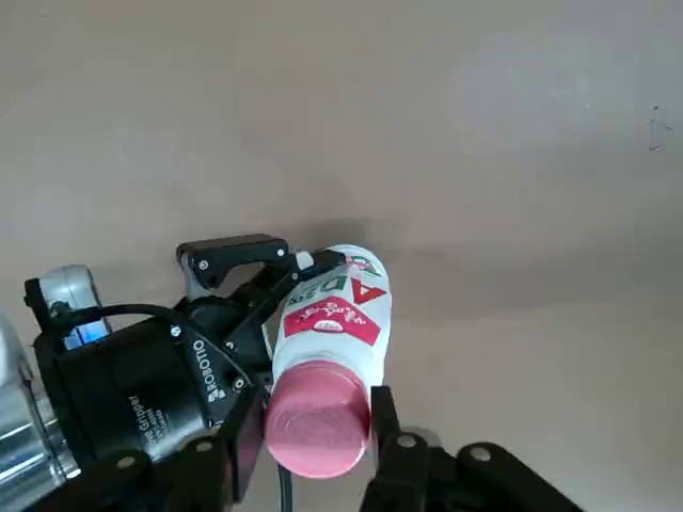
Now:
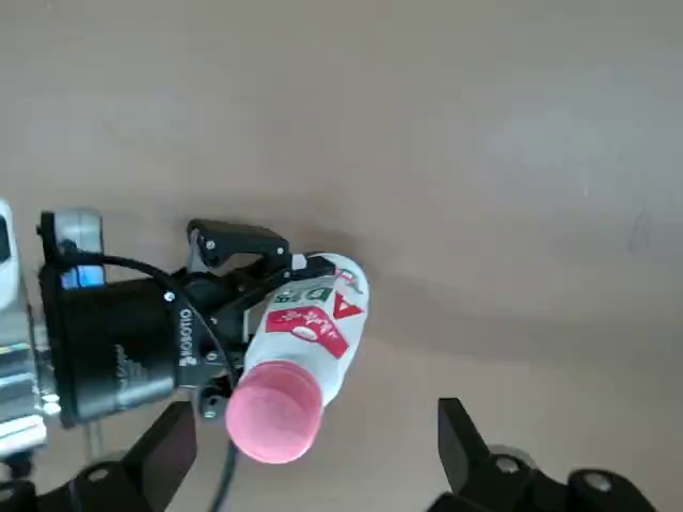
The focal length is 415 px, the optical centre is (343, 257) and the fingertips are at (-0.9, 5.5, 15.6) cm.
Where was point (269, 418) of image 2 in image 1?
[311, 426]
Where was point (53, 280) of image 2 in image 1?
[51, 346]
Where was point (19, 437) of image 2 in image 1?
out of view
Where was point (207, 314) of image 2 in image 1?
[220, 339]
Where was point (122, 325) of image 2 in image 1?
[132, 375]
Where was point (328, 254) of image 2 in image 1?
[334, 246]
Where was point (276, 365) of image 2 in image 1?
[305, 366]
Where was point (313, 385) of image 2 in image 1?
[351, 377]
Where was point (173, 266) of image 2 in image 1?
[173, 301]
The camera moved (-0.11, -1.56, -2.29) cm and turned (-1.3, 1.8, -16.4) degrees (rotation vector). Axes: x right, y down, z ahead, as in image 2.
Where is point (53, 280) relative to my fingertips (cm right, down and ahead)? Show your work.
Match in image 1: (51, 346)
Lens distortion: small
With the camera's turn undone = (51, 346) rotated by (1.3, -1.8, 16.4) degrees = (20, 249)
Parallax in x = 20 - 53 = -33 px
Pixels from centre = 20 - 343 = -323 px
Depth = (focal length × move right - pixels from centre × move ahead) / parallax = (415 × (-0.11) - (-323) × (-2.29)) / (-33) = (-45.65 - 739.67) / (-33) = -785.32 / (-33) = 23.8 cm
Right of the camera ≈ -16.8 cm
Down from the camera ≈ 1.3 cm
Offset = (right, down, depth) - fingertips = (-16.8, 1.3, 23.8) - (-0.9, 5.5, 15.6) = (-15.9, -4.2, 8.2) cm
Would the fingertips close on that exact spot? no
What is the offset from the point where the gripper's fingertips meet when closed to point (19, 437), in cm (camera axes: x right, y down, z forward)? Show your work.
Match in image 1: out of view, so can't triangulate
Depth by eye ≈ 18.2 cm
Right of the camera = (x - centre x) × depth / focal length = (19 - 343) × 18.2 / 415 = -14.2 cm
Down from the camera = (y - centre y) × depth / focal length = (437 - 257) × 18.2 / 415 = 7.9 cm
Offset = (right, down, depth) - fingertips = (-14.2, 7.9, 18.2) - (-0.9, 5.5, 15.6) = (-13.3, 2.4, 2.6) cm
Would the fingertips close on that exact spot? no
